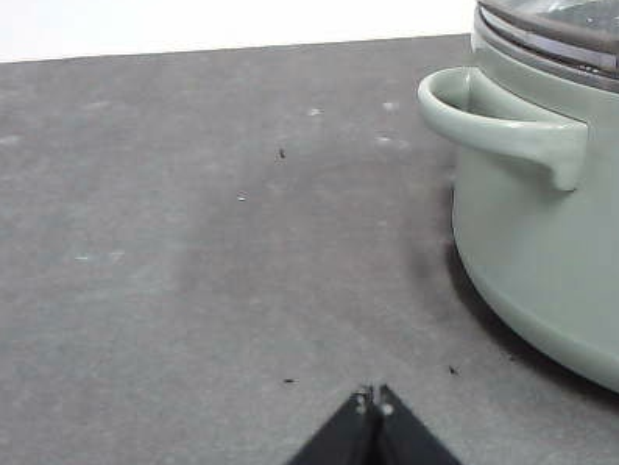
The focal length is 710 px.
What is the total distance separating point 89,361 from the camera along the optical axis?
0.321 meters

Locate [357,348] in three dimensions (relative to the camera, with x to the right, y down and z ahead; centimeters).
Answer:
(2.2, 5.2, 31.5)

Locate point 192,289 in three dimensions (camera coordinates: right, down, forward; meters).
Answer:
(-0.059, 0.029, 0.365)

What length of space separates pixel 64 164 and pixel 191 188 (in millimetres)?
103

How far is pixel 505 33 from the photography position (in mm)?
257

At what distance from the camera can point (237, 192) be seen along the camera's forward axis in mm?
457

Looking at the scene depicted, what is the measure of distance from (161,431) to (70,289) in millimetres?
121

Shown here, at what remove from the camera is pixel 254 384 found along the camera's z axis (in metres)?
0.300

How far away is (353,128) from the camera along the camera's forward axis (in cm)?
53.9

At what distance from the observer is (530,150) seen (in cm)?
22.5

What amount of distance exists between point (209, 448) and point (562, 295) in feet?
0.475

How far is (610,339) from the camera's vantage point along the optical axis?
0.245 meters

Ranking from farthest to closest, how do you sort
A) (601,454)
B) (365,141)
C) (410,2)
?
1. (410,2)
2. (365,141)
3. (601,454)

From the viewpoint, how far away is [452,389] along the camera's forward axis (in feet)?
0.943

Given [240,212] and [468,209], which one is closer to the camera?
[468,209]

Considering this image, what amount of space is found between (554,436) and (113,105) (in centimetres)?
47.2

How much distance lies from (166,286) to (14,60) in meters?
0.469

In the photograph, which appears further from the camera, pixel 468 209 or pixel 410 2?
pixel 410 2

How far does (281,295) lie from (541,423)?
14.3cm

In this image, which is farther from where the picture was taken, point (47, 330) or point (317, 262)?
point (317, 262)

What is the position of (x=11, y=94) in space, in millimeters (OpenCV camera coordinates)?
(-258, -120, 653)

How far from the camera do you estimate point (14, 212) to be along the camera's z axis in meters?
0.450

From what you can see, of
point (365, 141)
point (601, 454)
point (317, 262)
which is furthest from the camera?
point (365, 141)
